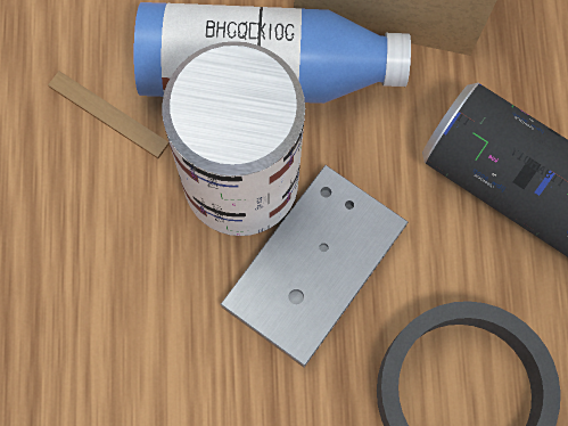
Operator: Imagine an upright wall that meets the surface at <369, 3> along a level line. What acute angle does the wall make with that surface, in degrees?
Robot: 0
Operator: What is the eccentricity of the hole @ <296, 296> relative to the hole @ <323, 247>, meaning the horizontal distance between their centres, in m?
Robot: 0.032
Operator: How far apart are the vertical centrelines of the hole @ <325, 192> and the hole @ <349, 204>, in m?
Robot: 0.015
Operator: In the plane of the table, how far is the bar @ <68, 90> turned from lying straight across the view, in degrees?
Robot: 34
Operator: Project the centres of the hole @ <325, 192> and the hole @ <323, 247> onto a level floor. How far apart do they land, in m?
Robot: 0.032
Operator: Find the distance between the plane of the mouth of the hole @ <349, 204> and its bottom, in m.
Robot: 0.008
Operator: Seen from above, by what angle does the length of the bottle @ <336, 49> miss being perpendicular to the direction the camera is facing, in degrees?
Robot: 2
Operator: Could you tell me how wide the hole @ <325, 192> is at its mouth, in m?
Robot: 0.006
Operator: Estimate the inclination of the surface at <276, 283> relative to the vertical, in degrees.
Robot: 90
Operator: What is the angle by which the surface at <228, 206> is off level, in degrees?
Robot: 90
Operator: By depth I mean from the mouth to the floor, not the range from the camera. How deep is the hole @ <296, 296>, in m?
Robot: 0.006
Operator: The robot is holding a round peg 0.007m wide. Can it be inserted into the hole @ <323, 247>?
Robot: No
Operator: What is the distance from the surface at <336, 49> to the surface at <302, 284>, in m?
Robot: 0.130
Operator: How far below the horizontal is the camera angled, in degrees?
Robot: 75
